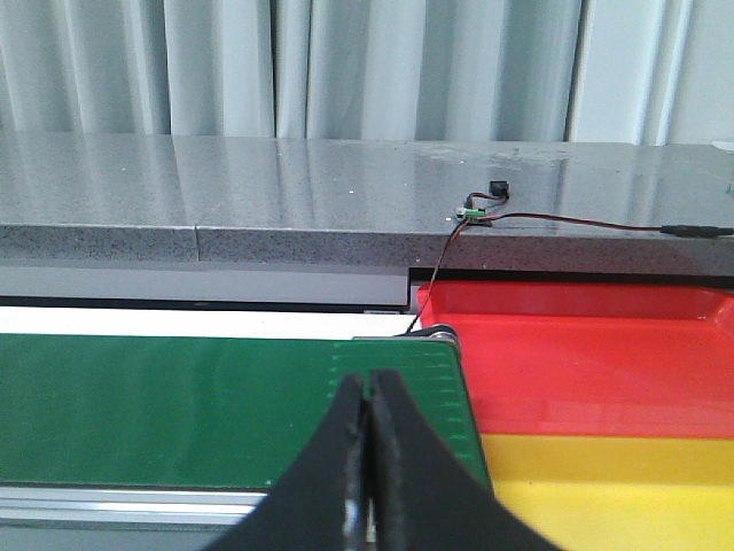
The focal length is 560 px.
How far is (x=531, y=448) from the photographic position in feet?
1.231

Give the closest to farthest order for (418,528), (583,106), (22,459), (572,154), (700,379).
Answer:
1. (418,528)
2. (22,459)
3. (700,379)
4. (572,154)
5. (583,106)

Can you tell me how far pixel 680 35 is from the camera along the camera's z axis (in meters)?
1.030

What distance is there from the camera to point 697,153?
1026 mm

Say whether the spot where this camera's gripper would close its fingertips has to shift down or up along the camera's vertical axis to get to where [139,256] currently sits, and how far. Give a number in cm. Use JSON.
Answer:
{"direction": "up", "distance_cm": 3.8}

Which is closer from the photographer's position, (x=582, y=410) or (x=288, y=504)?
(x=288, y=504)

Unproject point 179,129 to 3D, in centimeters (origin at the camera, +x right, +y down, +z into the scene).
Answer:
(-37.3, -26.9, 115.0)

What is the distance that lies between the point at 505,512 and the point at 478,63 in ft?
3.721

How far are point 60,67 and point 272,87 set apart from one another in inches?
17.66

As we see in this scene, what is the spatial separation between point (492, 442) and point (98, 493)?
0.236 metres

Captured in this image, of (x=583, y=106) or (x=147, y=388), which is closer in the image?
(x=147, y=388)

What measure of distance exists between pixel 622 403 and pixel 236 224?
39.7cm

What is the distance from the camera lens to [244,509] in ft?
0.908

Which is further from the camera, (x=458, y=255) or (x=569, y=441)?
(x=458, y=255)

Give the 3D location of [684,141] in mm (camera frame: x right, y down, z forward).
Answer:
(624, -234, 1109)

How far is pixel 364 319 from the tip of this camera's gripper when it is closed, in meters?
0.484

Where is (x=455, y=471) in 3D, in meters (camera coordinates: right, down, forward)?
(0.013, 0.028, 0.077)

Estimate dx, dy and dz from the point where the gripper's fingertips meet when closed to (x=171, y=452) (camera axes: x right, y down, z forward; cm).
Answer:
(-10.4, 6.9, 18.4)

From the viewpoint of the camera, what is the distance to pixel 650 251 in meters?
0.564

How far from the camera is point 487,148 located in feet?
3.419

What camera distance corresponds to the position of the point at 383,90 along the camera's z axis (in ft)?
3.718

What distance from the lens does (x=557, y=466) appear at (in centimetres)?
37.6

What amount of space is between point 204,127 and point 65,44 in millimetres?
311

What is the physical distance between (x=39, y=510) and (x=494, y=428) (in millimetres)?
267

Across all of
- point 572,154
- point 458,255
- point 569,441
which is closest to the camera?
point 569,441

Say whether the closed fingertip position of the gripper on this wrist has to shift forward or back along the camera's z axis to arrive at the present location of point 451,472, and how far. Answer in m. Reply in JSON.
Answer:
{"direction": "back", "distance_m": 0.040}

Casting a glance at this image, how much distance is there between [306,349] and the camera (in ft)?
1.312
